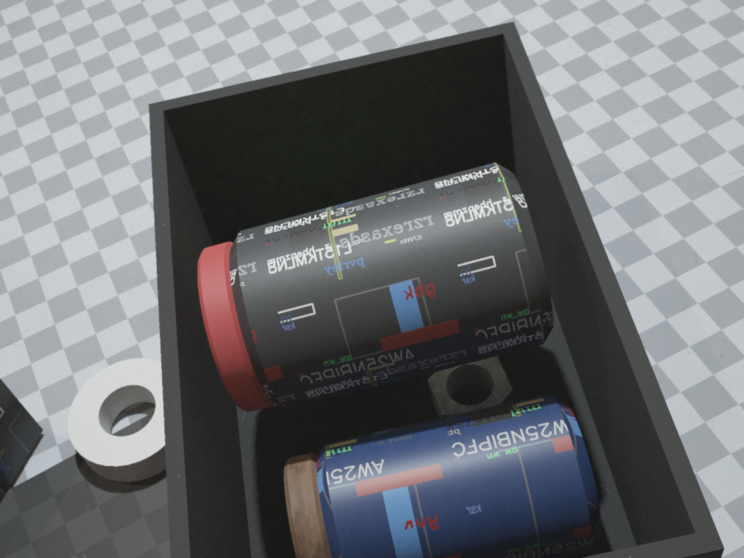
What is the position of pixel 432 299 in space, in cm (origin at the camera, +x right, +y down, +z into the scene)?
(2.6, 0.9, 43.2)

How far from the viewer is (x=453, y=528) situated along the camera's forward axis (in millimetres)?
441

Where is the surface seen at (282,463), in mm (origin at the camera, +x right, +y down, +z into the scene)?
(-47, 97, 542)

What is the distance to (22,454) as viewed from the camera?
0.56 metres

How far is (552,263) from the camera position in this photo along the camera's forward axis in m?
0.55

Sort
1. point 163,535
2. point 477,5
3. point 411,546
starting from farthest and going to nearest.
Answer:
1. point 477,5
2. point 163,535
3. point 411,546

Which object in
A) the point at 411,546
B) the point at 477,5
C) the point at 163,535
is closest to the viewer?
the point at 411,546

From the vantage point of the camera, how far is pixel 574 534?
44.6cm

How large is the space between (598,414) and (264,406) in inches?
6.60

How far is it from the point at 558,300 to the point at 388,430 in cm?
13.6

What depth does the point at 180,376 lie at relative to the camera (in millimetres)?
445

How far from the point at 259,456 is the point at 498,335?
16.9cm

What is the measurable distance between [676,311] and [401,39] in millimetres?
293

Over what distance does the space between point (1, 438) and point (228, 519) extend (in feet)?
0.49

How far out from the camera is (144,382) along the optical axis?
1.855 ft

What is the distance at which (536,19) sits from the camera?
72.9 cm

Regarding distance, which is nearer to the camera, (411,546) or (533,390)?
(411,546)

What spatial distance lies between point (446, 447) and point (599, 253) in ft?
0.35

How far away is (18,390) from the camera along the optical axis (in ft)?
1.97

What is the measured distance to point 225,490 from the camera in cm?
48.5

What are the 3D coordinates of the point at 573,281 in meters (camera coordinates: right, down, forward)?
(0.098, 0.001, 0.500)

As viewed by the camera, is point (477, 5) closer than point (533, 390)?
No

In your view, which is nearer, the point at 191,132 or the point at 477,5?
the point at 191,132
